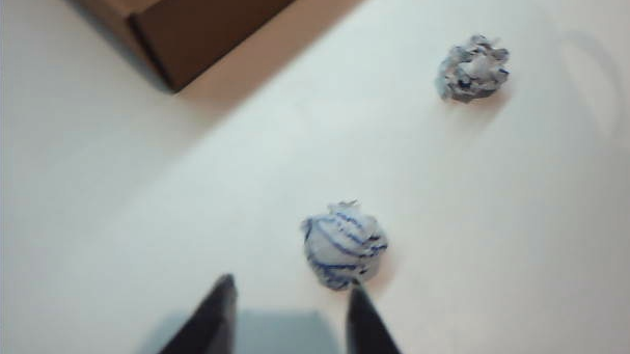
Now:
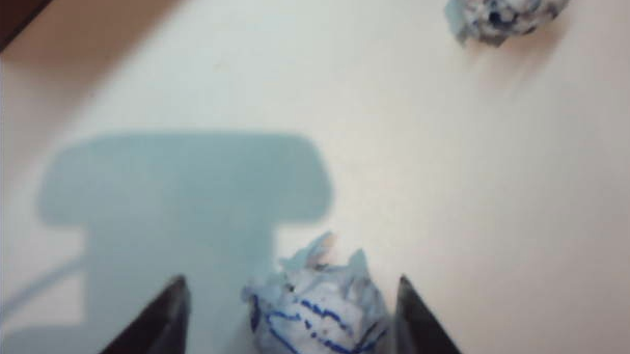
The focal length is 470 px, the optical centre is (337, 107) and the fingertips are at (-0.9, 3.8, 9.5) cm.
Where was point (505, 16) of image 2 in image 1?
[465, 80]
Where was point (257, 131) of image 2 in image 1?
[317, 140]
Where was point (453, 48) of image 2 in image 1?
[438, 103]
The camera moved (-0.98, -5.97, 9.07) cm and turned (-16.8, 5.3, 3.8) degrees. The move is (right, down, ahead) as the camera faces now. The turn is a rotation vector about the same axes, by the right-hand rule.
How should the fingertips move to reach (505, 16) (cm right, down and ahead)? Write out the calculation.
In image 1: (465, 80)
Lens distortion: small
Without the rotation = (465, 80) rotated by (16.8, -5.3, -3.8) degrees = (419, -70)
Shift in x = 419 - 505 = -86 px
Pixels from centre = 419 - 337 = 82 px
Depth = (focal length · move right - pixels from centre · move ahead) / shift = (470 · (-0.98) - 82 · 9.07) / (-86) = (-460.6 - 743.74) / (-86) = -1204.34 / (-86) = 14.0 cm
Right of the camera = (x - centre x) · depth / focal length = (505 - 337) · 14.0 / 470 = 5.0 cm
Down from the camera = (y - centre y) · depth / focal length = (16 - 107) · 14.0 / 470 = -2.7 cm
From the fingertips = (right, down, depth) - fingertips = (5.0, -2.7, 14.0) - (-0.9, 3.8, 9.5) = (5.9, -6.5, 4.5) cm
Would the fingertips close on that exact spot? no
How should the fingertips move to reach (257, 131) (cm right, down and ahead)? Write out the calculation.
In image 1: (317, 140)
Lens distortion: small
Without the rotation = (317, 140) rotated by (16.8, -5.3, -3.8) degrees = (270, 3)
Shift in y = 3 - 131 = -128 px
Pixels from centre = 3 - 107 = -104 px
Depth = (focal length · move down - pixels from centre · move ahead) / shift = (470 · (-5.97) - (-104) · 9.07) / (-128) = (-2805.9 - (-943.28)) / (-128) = -1862.62 / (-128) = 14.6 cm
Right of the camera = (x - centre x) · depth / focal length = (257 - 337) · 14.6 / 470 = -2.5 cm
Down from the camera = (y - centre y) · depth / focal length = (131 - 107) · 14.6 / 470 = 0.7 cm
From the fingertips = (right, down, depth) - fingertips = (-2.5, 0.7, 14.6) - (-0.9, 3.8, 9.5) = (-1.6, -3.1, 5.1) cm
Would the fingertips close on that exact spot? no
